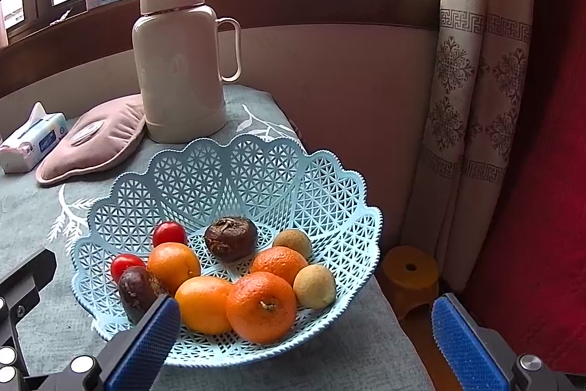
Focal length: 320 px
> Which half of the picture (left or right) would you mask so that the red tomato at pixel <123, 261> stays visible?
right
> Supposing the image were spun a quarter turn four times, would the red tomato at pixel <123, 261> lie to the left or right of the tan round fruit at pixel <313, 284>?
left
